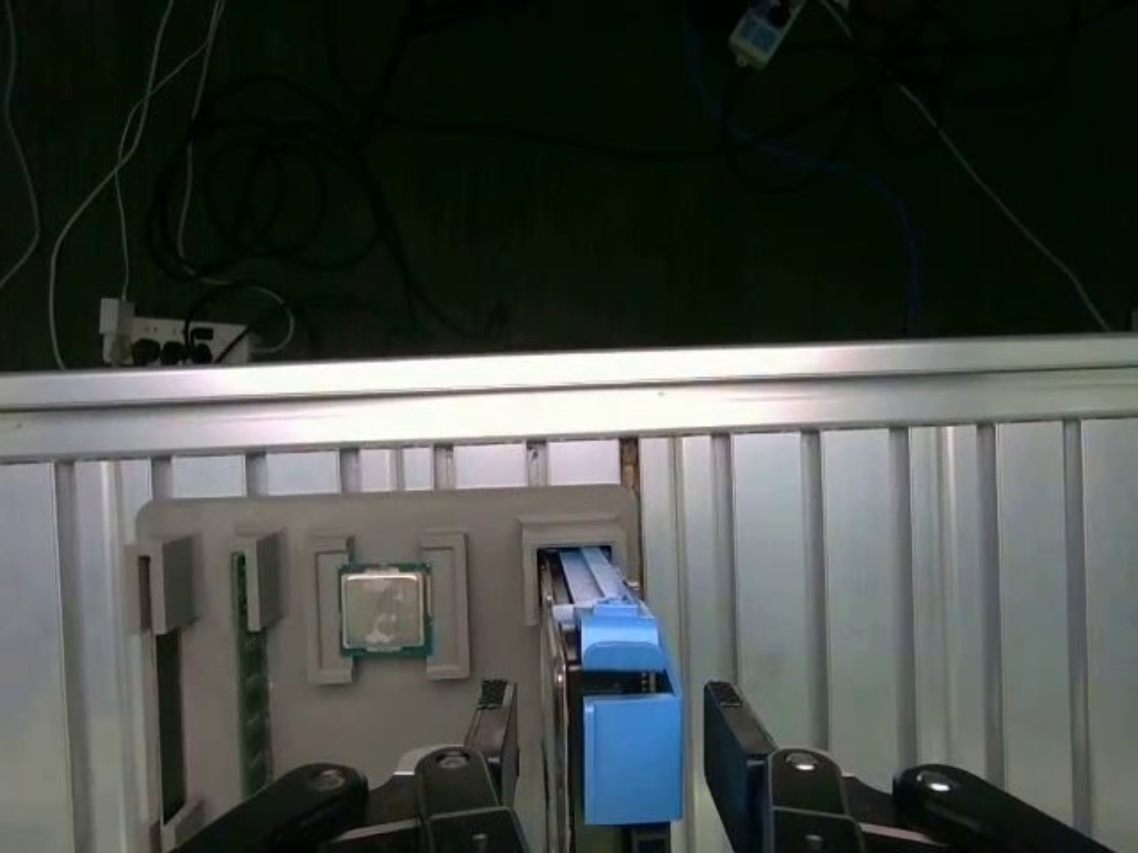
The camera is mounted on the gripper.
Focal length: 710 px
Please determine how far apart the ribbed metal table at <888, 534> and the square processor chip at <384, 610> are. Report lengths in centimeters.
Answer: About 21.7 centimeters.
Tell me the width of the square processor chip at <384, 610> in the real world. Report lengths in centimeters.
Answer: About 3.5 centimeters.
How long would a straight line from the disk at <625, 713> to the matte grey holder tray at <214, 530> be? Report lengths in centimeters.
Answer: About 21.3 centimeters.
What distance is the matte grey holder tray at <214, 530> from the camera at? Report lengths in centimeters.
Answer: About 28.7 centimeters.
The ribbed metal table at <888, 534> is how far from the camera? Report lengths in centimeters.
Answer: About 30.7 centimeters.
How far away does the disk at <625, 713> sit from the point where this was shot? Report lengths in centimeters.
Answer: About 14.4 centimeters.
